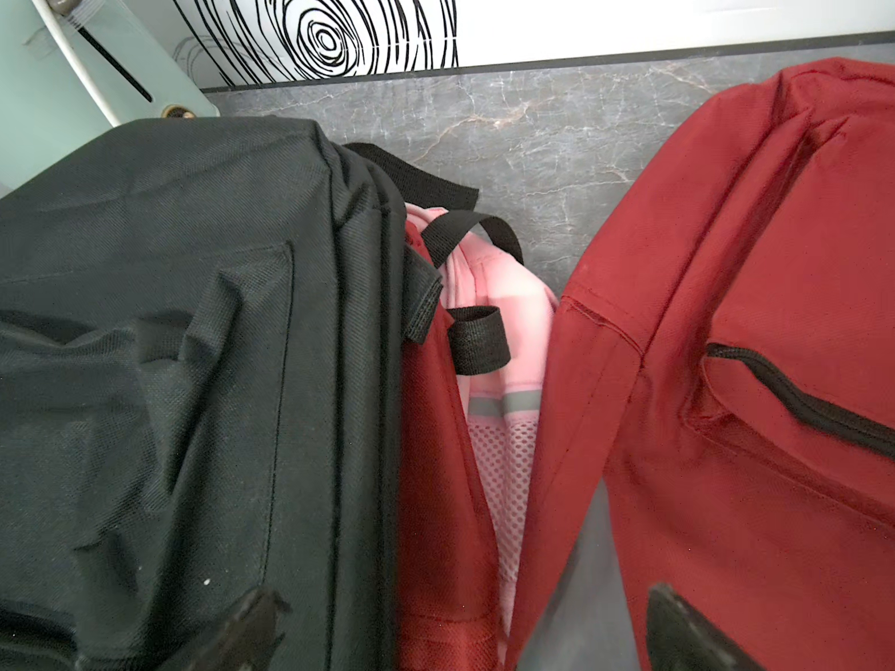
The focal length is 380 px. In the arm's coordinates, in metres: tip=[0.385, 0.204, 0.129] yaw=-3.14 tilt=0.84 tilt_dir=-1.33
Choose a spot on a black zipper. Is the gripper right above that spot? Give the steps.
Black zipper: pixel (814, 410)
Spot straight below the gripper: (510, 533)
Error right in the image ≈ 0.139 m
Error up in the image ≈ 0.052 m
Image right, in the arm's axes = (cos(yaw), sin(yaw)) = (cos(-3.14), sin(-3.14)) = (-1.000, -0.002)
Image up, in the arm's axes = (-sin(yaw), cos(yaw)) = (0.002, -1.000)
Move = error right * image right + error up * image up = 0.139 * (-1.000, -0.002) + 0.052 * (0.002, -1.000) = (-0.139, -0.052) m
Target = tip + move = (0.385, 0.204) + (-0.139, -0.052) = (0.246, 0.152) m
Length of the move = sqrt((-0.139)^2 + (-0.052)^2) = 0.148 m
Lined up (within 0.02 m)? 0.148 >= 0.02, so no
